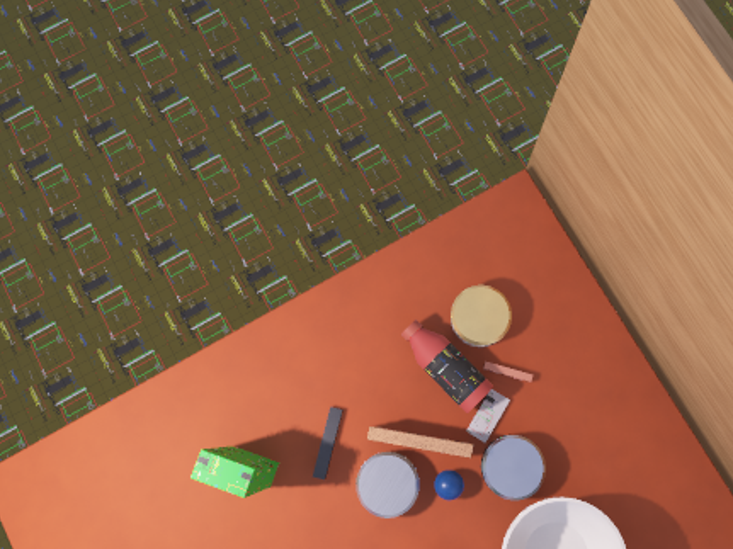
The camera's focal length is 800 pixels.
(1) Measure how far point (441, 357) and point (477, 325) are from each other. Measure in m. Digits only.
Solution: 0.070
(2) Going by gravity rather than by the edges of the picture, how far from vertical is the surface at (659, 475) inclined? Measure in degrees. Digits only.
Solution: 90
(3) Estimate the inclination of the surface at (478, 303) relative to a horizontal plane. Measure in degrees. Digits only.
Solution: 0
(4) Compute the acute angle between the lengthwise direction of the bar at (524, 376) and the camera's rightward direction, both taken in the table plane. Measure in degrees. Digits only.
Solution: 17
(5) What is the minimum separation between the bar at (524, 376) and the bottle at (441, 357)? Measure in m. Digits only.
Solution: 0.012
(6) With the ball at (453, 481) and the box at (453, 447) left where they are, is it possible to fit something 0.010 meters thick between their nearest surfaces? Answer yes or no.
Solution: Yes.
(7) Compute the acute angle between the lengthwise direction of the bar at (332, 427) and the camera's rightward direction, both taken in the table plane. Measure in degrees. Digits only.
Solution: 76
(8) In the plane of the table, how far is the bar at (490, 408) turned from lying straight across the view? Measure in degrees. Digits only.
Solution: 58
